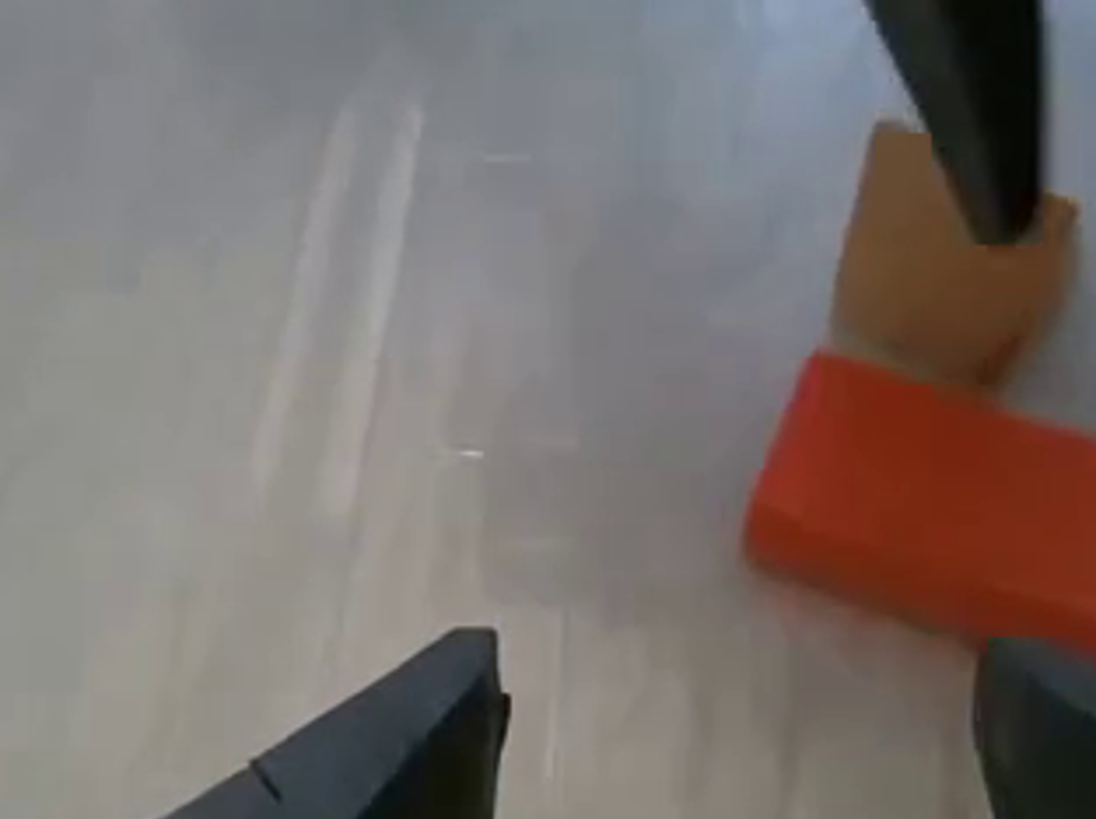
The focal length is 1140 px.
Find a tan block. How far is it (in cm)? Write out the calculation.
Location: (940, 309)
Opposite edges: (850, 229), (1058, 302)
Size in the image = √((1058 − 850)² + (302 − 229)²) = 220 px
Real size ≈ 3.2 cm
Depth = focal length × real size ÷ size in the image = 1140 × 3.2 ÷ 220 = 16.6 cm
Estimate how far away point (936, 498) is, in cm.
14.9
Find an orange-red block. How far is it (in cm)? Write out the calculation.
Location: (1003, 530)
Opposite edges: (968, 633), (1037, 424)
Size in the image = √((1037 − 968)² + (633 − 424)²) = 220 px
Real size ≈ 3.0 cm
Depth = focal length × real size ÷ size in the image = 1140 × 3.0 ÷ 220 = 15.5 cm
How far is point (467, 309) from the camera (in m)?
0.183
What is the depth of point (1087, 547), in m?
0.145
